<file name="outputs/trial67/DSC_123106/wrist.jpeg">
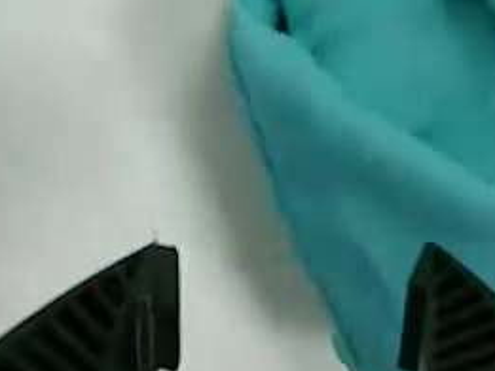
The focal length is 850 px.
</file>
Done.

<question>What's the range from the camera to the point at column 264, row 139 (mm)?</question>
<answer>I'd estimate 203mm.</answer>
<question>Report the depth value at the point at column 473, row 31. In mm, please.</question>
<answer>Approximately 204mm.</answer>
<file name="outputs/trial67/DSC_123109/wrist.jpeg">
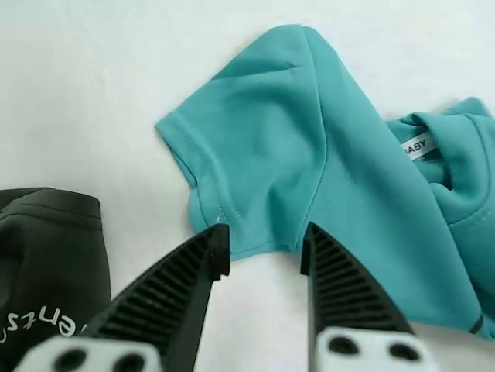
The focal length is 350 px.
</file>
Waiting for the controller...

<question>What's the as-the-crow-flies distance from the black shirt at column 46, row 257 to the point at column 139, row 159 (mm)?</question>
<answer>Straight line: 73mm.</answer>
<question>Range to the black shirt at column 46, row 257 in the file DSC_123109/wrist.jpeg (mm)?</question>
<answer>It's roughly 187mm from the lens.</answer>
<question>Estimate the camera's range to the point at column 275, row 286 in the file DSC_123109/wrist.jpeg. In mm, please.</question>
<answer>I'd say 200mm.</answer>
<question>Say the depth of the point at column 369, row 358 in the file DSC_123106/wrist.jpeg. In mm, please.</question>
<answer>209mm.</answer>
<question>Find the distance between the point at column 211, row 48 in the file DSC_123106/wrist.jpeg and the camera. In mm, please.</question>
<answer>Estimated at 229mm.</answer>
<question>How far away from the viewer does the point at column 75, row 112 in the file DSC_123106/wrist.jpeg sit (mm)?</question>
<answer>I'd say 236mm.</answer>
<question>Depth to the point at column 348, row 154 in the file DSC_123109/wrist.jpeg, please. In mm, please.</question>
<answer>Looks like 184mm.</answer>
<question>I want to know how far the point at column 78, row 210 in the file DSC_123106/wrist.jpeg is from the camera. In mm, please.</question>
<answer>Depth: 241mm.</answer>
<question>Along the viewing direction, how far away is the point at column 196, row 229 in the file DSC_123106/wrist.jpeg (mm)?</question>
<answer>The camera is 239mm from the point at column 196, row 229 in the file DSC_123106/wrist.jpeg.</answer>
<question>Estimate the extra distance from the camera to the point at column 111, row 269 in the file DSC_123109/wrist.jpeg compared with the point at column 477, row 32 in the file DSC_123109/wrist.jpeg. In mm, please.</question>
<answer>Close to 34mm.</answer>
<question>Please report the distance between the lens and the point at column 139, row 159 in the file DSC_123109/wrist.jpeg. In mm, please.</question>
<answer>214mm or so.</answer>
